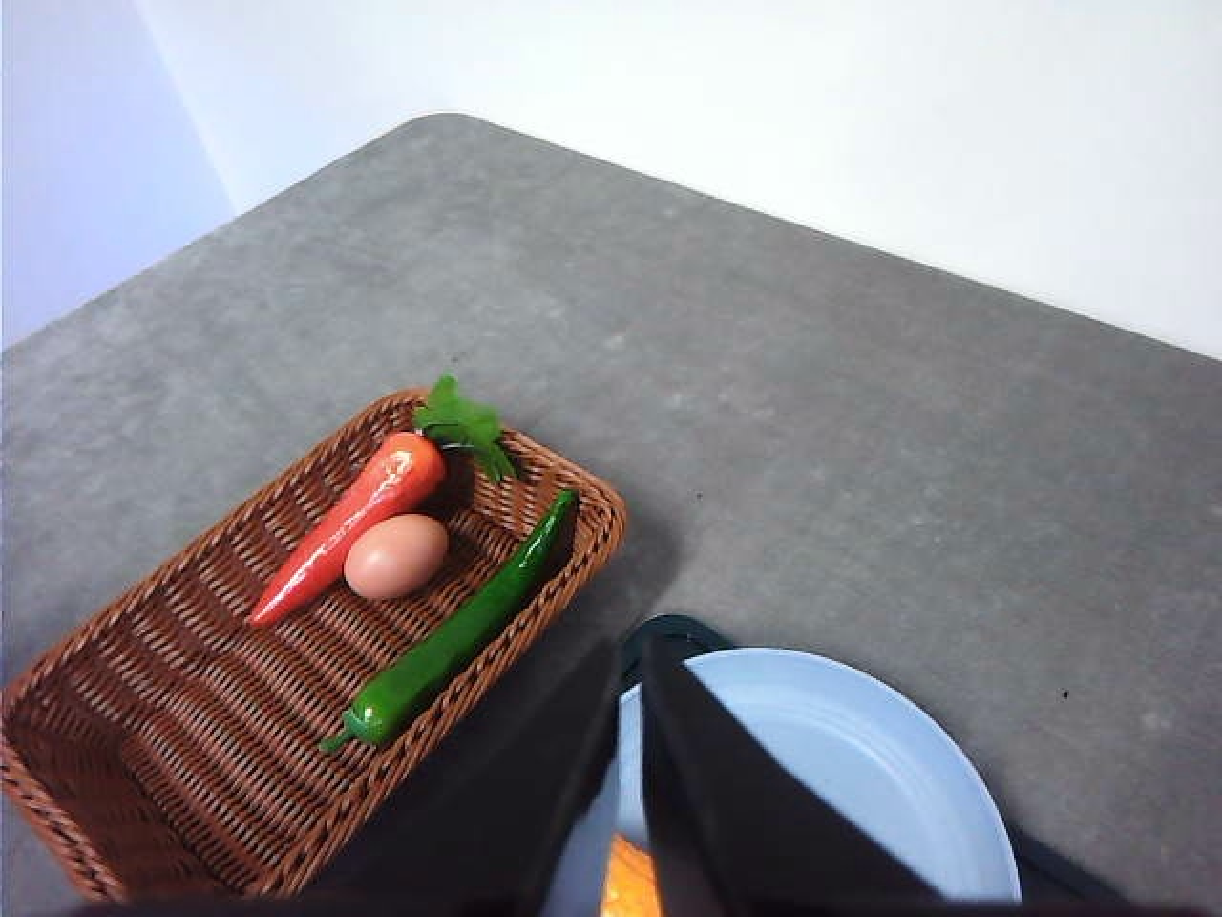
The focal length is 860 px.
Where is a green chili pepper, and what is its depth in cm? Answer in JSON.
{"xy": [401, 688], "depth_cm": 42.4}
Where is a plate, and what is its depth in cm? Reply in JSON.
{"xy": [842, 730], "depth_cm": 41.9}
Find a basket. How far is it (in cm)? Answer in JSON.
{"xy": [163, 763], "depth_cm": 45.2}
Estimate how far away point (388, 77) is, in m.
1.00
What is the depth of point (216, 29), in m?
1.19
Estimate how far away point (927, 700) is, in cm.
44.4
